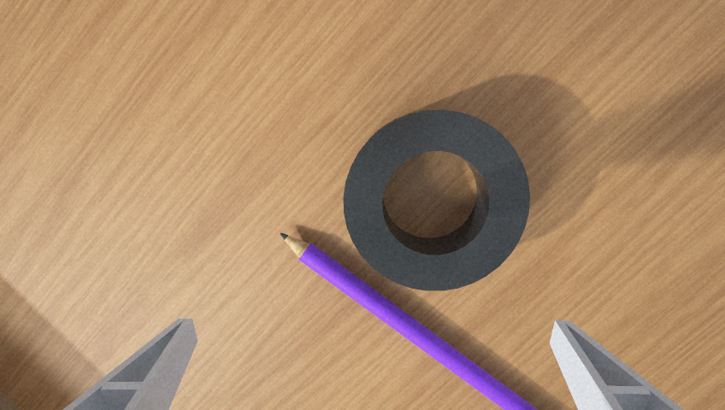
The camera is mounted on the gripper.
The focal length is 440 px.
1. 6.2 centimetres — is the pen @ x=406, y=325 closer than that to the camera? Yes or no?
no
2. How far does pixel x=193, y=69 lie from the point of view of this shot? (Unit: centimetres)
The estimated depth of pixel x=193, y=69 from the camera is 14.6 centimetres.
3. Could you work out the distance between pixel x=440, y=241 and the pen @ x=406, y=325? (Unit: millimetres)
Measured point to point, pixel x=440, y=241 and the pen @ x=406, y=325 are 32 millimetres apart.
